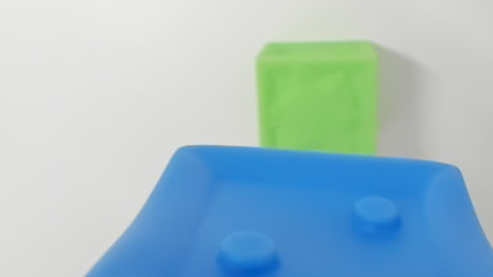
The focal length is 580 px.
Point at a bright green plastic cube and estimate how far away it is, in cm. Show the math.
Location: (318, 88)
Opposite edges: (259, 97), (376, 97)
Span in pixels = 376 - 259 = 117 px
Actual span: about 5.2 cm
Depth = focal length * actual span / span in pixels = 580 * 5.2 / 117 = 25.8 cm
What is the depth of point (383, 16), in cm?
29.7
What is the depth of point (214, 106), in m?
0.311
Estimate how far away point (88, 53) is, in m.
0.303
